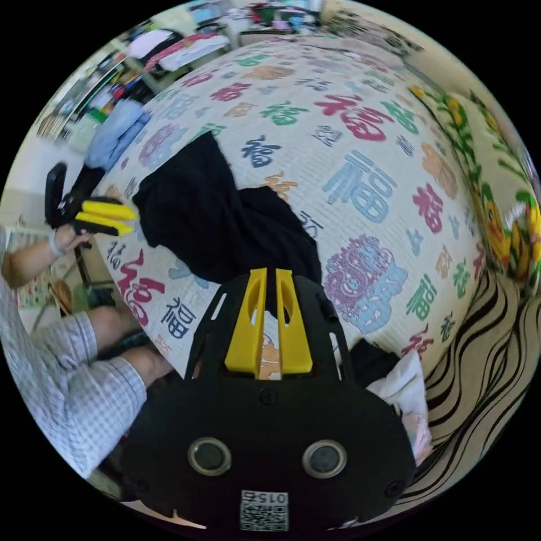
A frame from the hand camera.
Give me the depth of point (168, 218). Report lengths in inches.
Point (168, 218) sits 12.1 inches from the camera.
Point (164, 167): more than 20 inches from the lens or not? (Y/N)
N
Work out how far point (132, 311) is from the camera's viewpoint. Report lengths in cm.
The range from the camera to point (132, 311) is 33.9 centimeters.
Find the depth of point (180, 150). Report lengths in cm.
The camera is separated from point (180, 150) by 29.4 centimeters.
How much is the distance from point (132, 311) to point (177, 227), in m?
The straight-line distance between point (132, 311) and point (177, 227) is 0.281 meters.
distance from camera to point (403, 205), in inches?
Point (403, 205) has a depth from the camera of 10.7 inches.
